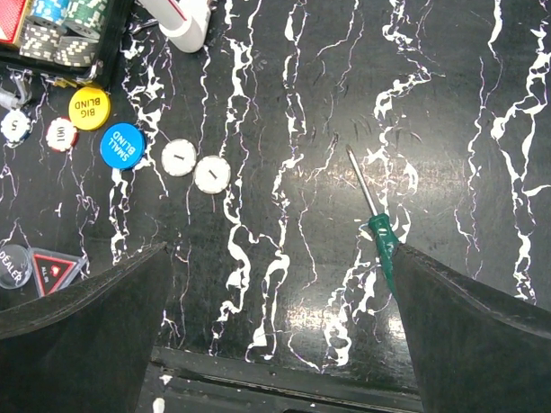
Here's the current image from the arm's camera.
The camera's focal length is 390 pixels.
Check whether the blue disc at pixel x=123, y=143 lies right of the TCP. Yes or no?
no
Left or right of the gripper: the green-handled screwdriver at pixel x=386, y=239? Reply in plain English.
The green-handled screwdriver at pixel x=386, y=239 lies to the gripper's right.
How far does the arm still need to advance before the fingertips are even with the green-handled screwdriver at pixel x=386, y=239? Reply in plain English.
In the gripper's forward direction, the gap from the tips to the green-handled screwdriver at pixel x=386, y=239 measures 0.114 meters.
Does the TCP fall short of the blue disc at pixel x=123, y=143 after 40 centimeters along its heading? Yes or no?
no
